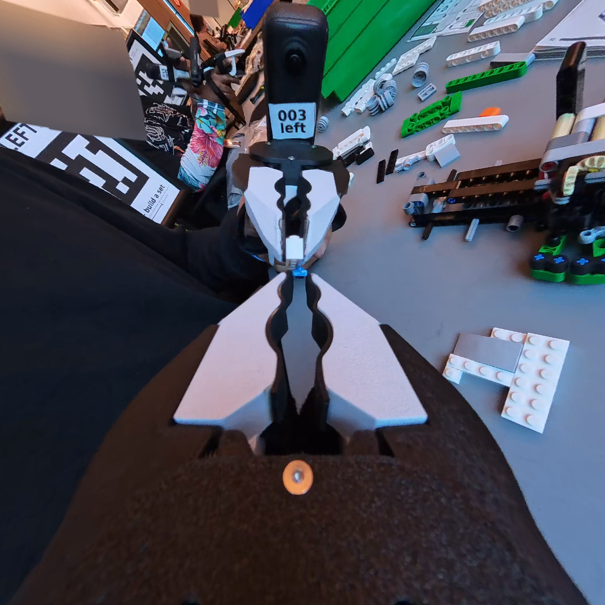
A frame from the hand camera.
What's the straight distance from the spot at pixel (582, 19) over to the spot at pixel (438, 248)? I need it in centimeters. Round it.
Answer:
21
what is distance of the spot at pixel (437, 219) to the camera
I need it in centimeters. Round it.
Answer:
21
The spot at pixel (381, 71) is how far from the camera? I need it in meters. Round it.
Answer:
0.38
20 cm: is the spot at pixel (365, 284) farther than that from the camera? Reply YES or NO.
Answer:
YES
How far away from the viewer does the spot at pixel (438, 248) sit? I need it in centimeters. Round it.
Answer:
20
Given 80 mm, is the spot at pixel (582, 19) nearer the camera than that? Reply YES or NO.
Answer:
NO
